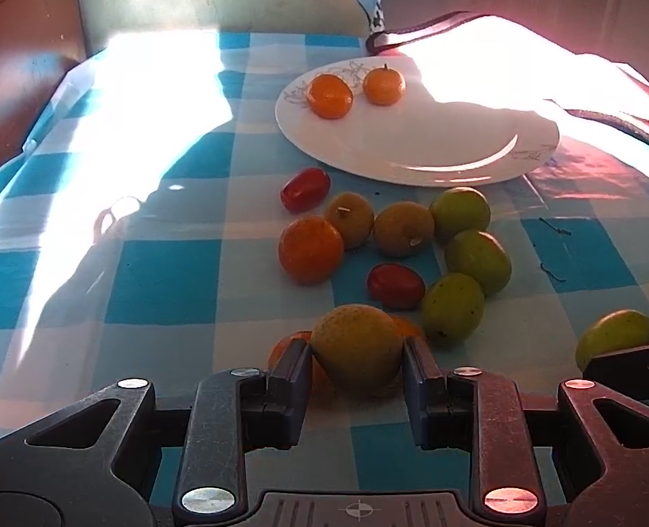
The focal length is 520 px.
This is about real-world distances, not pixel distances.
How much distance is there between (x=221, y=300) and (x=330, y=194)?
0.097 meters

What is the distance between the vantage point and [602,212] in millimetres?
292

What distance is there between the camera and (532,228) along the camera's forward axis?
0.912ft

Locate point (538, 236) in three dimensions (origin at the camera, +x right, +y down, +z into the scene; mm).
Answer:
(121, -14, 275)

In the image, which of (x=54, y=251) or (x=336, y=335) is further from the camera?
(x=54, y=251)

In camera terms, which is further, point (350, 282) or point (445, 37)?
point (445, 37)

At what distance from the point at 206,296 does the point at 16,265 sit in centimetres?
12.2

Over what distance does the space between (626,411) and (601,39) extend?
1.923 m

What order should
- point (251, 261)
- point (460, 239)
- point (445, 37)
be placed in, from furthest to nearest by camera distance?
point (445, 37) → point (251, 261) → point (460, 239)

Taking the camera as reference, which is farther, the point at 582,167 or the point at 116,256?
the point at 582,167

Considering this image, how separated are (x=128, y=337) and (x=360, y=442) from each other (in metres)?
0.116

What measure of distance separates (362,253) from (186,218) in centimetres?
10.3

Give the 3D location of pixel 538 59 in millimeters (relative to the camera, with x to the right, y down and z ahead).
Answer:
(194, -184, 416)

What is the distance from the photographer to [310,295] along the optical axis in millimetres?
248

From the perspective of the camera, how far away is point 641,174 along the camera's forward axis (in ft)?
1.072

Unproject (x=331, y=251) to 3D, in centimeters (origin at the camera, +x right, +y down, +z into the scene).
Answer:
(0.3, -0.5, 24.1)

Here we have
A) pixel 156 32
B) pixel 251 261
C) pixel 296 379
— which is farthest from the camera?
pixel 156 32

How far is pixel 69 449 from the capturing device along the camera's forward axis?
0.072 metres

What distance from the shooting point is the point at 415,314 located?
236mm

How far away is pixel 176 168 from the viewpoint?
0.323m

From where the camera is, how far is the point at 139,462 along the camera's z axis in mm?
82

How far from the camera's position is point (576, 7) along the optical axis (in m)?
1.796

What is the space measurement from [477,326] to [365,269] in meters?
0.066
